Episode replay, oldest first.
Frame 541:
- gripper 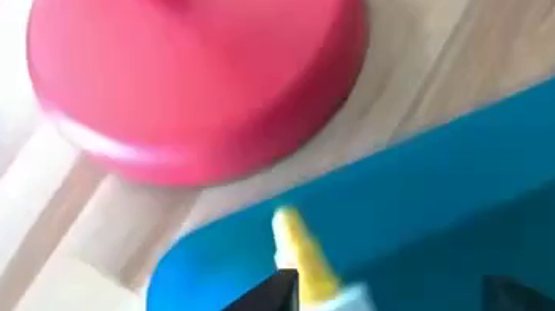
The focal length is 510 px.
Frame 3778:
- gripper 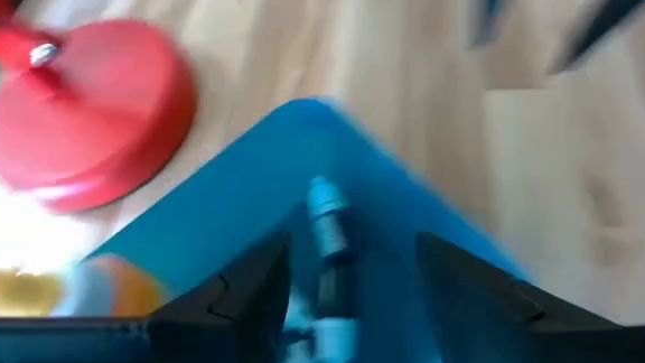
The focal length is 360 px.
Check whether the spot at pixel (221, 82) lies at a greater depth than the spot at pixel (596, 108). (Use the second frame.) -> Yes.
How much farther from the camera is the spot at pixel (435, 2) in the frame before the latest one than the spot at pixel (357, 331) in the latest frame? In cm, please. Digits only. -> 4.5
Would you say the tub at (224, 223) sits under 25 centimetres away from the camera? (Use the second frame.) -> Yes.
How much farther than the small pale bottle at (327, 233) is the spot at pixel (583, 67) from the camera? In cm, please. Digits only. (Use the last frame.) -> 3.3
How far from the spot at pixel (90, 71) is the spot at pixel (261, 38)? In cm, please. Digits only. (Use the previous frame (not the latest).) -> 6.9
